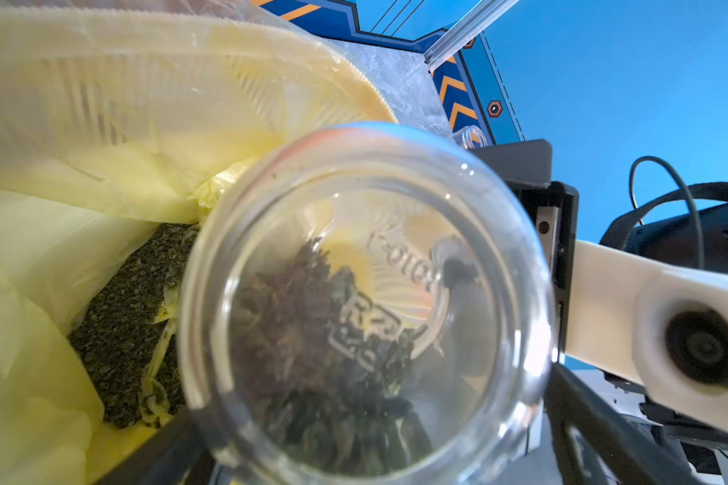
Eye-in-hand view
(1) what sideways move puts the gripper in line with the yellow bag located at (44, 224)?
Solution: Left: 23.1 centimeters
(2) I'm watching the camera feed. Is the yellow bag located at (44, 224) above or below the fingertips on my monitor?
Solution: Above
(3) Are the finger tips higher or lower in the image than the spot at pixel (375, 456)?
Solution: Higher
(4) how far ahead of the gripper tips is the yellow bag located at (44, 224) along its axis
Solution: 10.9 centimeters
